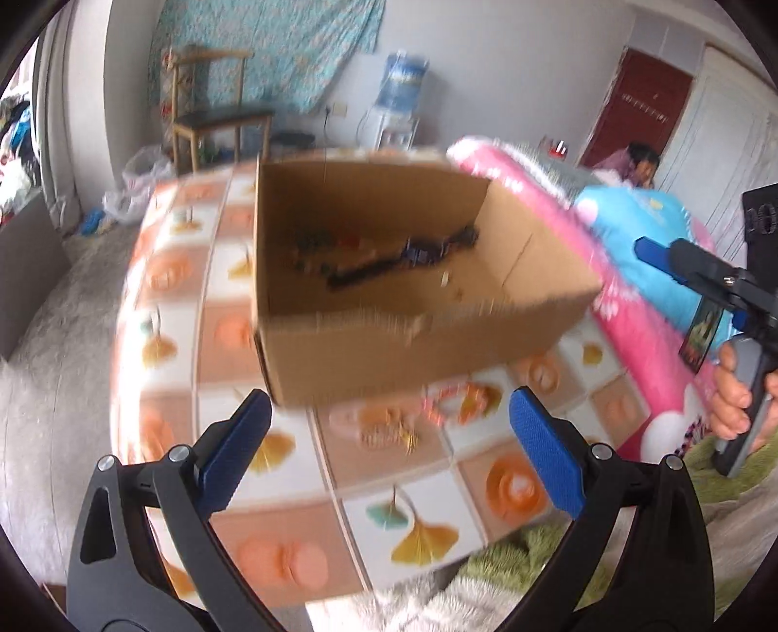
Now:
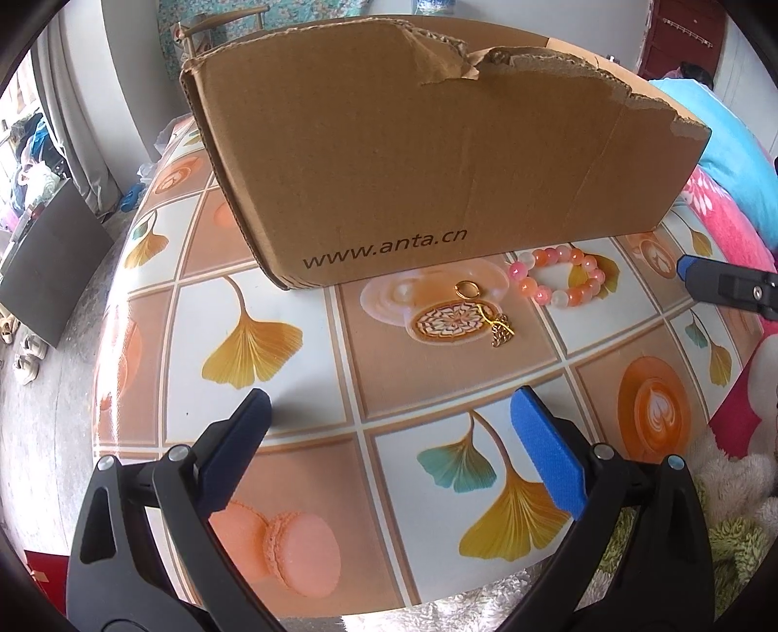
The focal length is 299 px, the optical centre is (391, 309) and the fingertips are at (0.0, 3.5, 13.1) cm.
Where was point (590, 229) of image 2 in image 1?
[488, 361]
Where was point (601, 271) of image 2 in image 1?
[486, 399]
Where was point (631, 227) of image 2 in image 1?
[525, 354]
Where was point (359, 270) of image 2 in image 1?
[329, 401]
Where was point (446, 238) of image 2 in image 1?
[383, 385]
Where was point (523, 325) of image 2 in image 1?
[427, 437]
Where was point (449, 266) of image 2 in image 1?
[384, 397]
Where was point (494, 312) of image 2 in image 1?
[410, 429]
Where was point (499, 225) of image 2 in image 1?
[417, 378]
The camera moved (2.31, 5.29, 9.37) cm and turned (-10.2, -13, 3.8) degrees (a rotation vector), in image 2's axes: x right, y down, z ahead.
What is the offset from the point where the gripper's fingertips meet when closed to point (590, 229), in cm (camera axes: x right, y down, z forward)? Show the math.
In image 1: (488, 361)
Lens distortion: too large to triangulate
Depth ~ 15.7 cm
Right of the camera ~ 12.8 cm
Down from the camera ~ -5.1 cm
From the fingertips = (right, down, depth) - fingertips = (12.8, -5.1, 15.7) - (0.0, 3.5, 13.1) = (12.8, -8.6, 2.6) cm
Between the fingers? no
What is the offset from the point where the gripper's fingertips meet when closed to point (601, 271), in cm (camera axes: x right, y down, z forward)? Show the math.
In image 1: (486, 399)
Lens distortion: too large to triangulate
Depth ~ 14.4 cm
Right of the camera ~ 12.5 cm
Down from the camera ~ -2.2 cm
From the fingertips = (right, down, depth) - fingertips = (12.5, -2.2, 14.4) - (0.0, 3.5, 13.1) = (12.5, -5.7, 1.3) cm
Between the fingers? no
